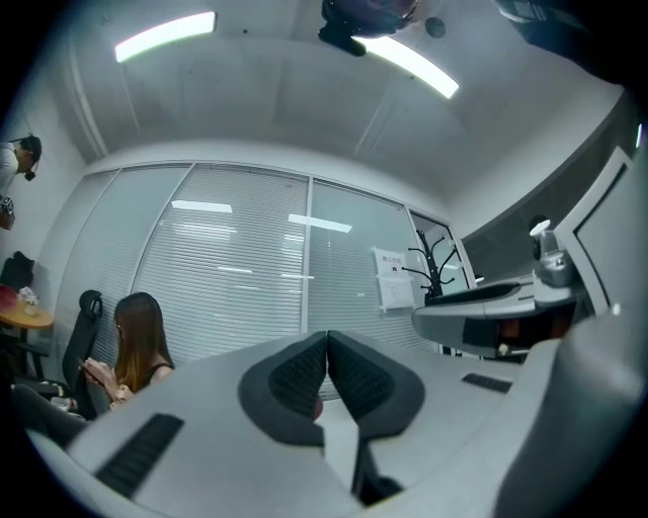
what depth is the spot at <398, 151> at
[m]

Looks like 1.88 m.

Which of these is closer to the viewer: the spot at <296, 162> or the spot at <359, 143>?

Should be the spot at <296, 162>.

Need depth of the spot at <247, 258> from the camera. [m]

Around 0.81 m.

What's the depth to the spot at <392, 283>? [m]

1.03 m, roughly.

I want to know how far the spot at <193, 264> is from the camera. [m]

0.70 m.

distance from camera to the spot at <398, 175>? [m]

The depth is 1.77 m.

